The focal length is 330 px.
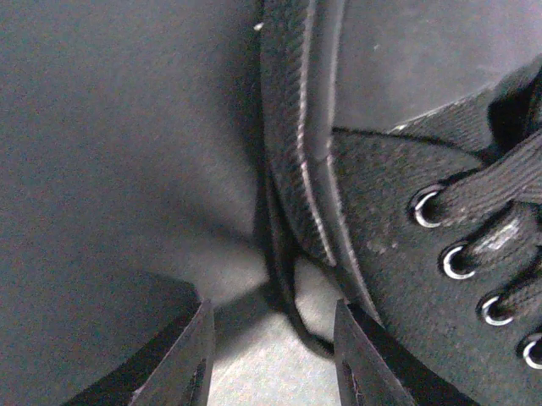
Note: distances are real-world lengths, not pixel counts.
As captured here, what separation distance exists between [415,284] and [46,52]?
0.335 ft

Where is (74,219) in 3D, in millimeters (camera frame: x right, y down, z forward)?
(-49, 3, 82)

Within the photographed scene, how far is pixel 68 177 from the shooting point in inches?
3.18

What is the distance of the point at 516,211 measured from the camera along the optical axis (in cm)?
7.3

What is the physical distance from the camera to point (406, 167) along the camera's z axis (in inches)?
2.72

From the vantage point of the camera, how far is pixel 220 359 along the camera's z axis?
0.336 ft

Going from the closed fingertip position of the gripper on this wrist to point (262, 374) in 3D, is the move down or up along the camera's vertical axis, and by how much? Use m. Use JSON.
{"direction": "down", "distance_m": 0.022}

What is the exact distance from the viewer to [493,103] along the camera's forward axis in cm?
7.1

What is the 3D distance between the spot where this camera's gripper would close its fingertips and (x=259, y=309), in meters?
0.011

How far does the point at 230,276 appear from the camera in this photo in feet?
0.329

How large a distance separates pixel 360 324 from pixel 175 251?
5.2 centimetres

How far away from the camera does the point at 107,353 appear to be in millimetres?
89

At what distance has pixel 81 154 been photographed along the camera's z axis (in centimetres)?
8.1

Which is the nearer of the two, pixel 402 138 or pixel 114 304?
pixel 402 138

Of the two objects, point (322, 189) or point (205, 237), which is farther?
point (205, 237)

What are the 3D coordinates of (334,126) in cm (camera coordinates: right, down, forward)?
(1.3, -1.6, 6.8)

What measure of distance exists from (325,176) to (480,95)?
3.6cm

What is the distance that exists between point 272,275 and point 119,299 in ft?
0.146

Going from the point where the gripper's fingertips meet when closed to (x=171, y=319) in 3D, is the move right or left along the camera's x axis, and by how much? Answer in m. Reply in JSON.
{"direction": "left", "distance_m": 0.029}

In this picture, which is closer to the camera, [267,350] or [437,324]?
[437,324]

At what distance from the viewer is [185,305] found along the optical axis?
96mm

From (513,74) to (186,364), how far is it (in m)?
0.093

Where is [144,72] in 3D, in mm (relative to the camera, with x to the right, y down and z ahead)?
(-33, -34, 84)

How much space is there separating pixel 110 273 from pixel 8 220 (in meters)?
0.026

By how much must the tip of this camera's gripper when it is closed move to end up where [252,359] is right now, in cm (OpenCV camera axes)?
(-0.7, 1.7, 1.1)
